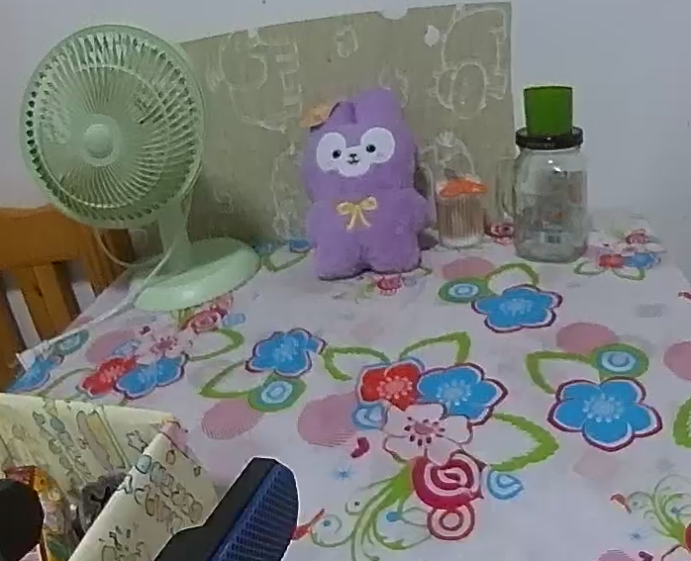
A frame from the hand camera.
range point [353, 536] to the floral tablecloth seen at [520, 395] = 17.0cm
depth at the floral tablecloth seen at [520, 395] = 43.2cm
nearer to lens (point [310, 5] / point [609, 284]) = Point [609, 284]
farther one between point [550, 144] and point [353, 536] = Point [550, 144]
sensor-to-point [76, 204] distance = 61.9cm
